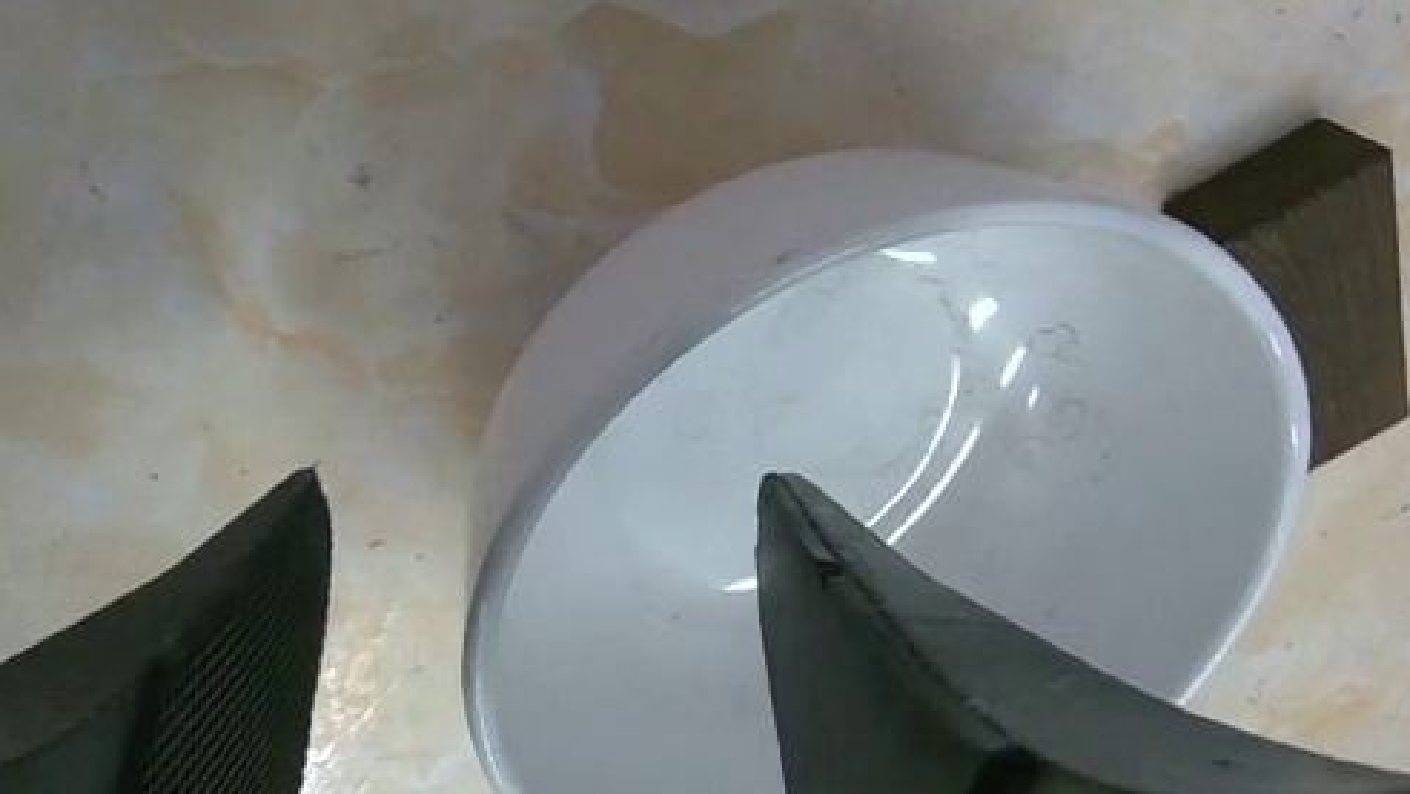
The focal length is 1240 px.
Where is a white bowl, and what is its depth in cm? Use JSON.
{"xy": [941, 336], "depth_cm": 18.2}
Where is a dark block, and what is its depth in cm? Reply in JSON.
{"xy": [1296, 207], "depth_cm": 18.5}
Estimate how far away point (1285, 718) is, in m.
0.280
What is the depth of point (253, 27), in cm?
15.1
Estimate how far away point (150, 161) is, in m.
0.156
